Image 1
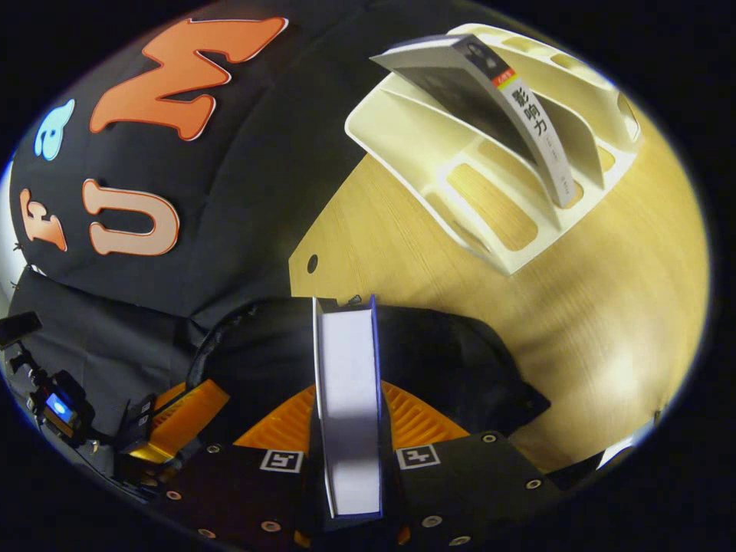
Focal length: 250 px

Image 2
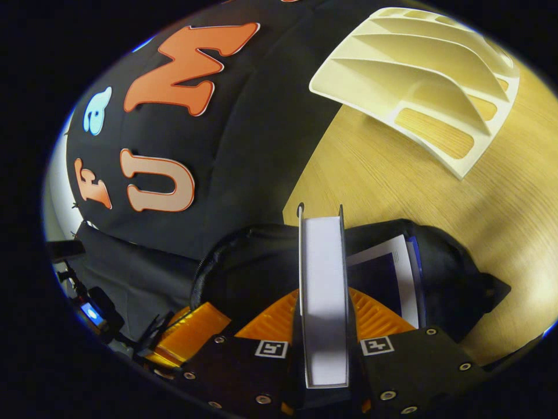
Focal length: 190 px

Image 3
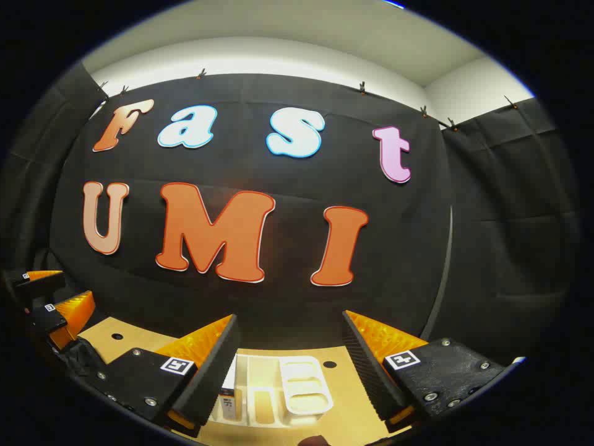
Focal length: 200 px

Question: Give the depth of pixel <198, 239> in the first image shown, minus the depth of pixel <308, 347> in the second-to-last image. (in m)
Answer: 0.444

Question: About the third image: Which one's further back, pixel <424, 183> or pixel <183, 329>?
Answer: pixel <424, 183>

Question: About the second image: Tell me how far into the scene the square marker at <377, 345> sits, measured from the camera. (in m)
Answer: 0.050

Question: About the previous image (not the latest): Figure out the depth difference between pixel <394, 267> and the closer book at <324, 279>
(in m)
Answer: 0.084

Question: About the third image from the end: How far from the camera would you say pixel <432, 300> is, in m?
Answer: 0.338

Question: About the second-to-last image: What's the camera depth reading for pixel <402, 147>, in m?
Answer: 0.256

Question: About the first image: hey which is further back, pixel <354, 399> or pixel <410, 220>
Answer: pixel <410, 220>

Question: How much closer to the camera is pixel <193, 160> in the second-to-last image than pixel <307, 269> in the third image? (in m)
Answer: 0.081

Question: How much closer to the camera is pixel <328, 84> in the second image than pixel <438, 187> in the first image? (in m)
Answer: 0.112

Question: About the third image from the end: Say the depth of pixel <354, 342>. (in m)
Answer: 0.121

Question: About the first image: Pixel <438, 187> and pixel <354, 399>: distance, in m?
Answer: 0.349

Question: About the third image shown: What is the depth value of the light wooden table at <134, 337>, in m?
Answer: 0.442

